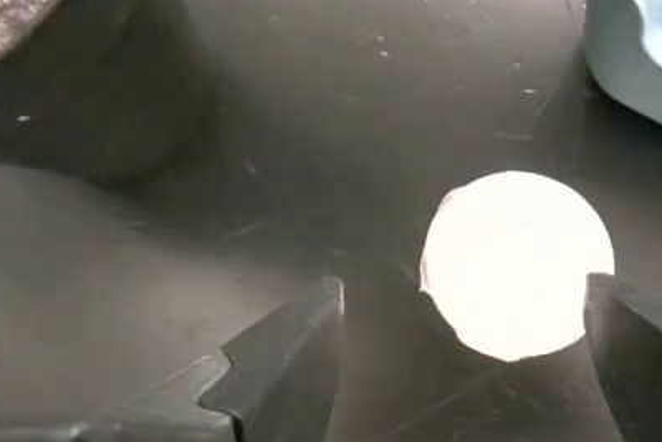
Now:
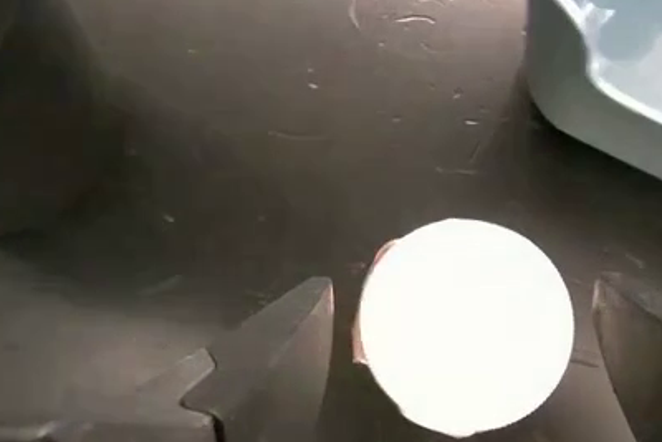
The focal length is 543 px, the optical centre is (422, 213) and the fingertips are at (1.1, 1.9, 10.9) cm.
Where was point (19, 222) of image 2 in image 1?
[120, 169]
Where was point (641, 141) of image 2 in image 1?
out of view
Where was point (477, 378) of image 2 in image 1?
[524, 309]
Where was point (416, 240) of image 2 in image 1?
[475, 187]
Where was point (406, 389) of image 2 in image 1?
[462, 315]
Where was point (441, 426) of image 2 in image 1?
[491, 352]
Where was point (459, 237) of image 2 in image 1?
[514, 191]
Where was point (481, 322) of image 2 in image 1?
[530, 260]
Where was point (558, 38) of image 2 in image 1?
[615, 10]
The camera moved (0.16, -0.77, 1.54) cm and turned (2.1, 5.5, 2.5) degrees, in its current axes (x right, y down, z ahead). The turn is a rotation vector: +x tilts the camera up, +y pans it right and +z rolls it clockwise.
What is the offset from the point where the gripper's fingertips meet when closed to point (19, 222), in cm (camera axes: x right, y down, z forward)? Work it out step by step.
Match in image 1: (120, 169)
Lens distortion: small, but the point shifts too little to triangulate reliably
Estimated depth: about 16.7 cm
Right of the camera: about -12.6 cm
Down from the camera: about 0.3 cm
From the fingertips = (right, down, depth) - fingertips = (-12.6, 0.3, 16.7) - (1.1, 1.9, 10.9) = (-13.7, -1.6, 5.8) cm
Between the fingers? no
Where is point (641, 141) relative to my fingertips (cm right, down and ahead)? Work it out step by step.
Match in image 1: out of view, so can't triangulate
Estimated depth: about 16.2 cm
Right of the camera = (x - centre x) * depth / focal length = (641 - 422) * 16.2 / 543 = 6.5 cm
Down from the camera = (y - centre y) * depth / focal length = (141 - 213) * 16.2 / 543 = -2.1 cm
From the fingertips = (right, down, depth) - fingertips = (6.5, -2.1, 16.2) - (1.1, 1.9, 10.9) = (5.4, -4.0, 5.3) cm
Between the fingers? no
